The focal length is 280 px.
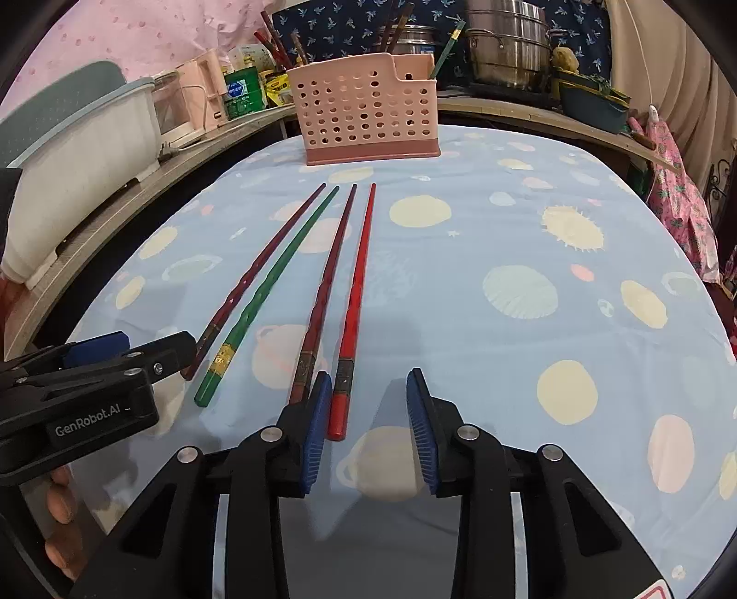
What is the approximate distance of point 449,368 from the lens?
5.11 inches

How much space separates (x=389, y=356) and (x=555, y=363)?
8.6cm

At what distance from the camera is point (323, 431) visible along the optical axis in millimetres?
95

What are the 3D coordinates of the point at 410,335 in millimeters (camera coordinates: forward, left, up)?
(146, -21, -13)

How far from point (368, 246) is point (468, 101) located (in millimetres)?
642

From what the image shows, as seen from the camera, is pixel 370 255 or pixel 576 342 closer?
pixel 576 342

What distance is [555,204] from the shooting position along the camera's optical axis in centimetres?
21.7

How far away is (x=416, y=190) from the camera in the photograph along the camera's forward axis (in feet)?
0.83

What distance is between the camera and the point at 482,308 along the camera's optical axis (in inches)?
5.94

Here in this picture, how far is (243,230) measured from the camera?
24.9 cm

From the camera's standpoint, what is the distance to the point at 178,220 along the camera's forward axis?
310 millimetres

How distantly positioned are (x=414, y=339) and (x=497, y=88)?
0.84m

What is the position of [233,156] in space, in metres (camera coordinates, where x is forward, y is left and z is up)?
(0.459, 0.270, 0.303)

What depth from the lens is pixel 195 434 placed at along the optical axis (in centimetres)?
11.9

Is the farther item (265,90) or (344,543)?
(265,90)

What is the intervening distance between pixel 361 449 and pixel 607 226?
277mm

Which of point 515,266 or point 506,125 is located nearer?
point 515,266

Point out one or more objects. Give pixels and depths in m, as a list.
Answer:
- pink perforated basket (368, 109): 0.286 m
- bright red chopstick (344, 397): 0.124 m
